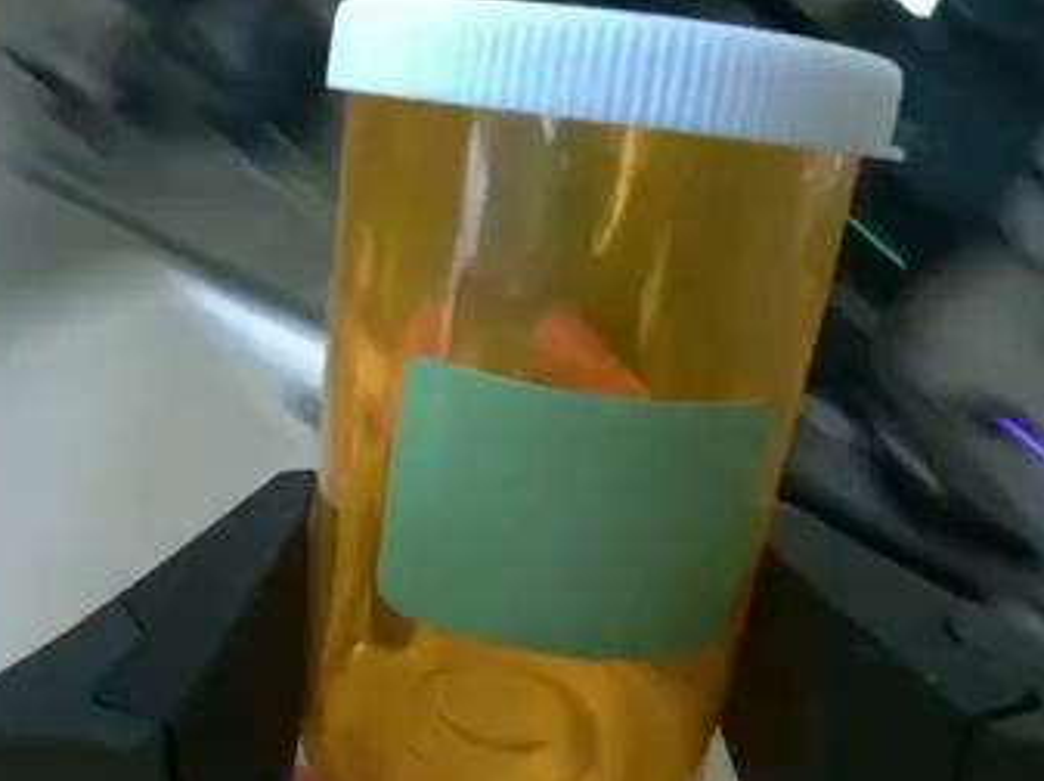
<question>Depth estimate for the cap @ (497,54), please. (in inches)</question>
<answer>Approximately 2.7in</answer>
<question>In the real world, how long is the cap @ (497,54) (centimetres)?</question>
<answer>Approximately 4.2cm</answer>
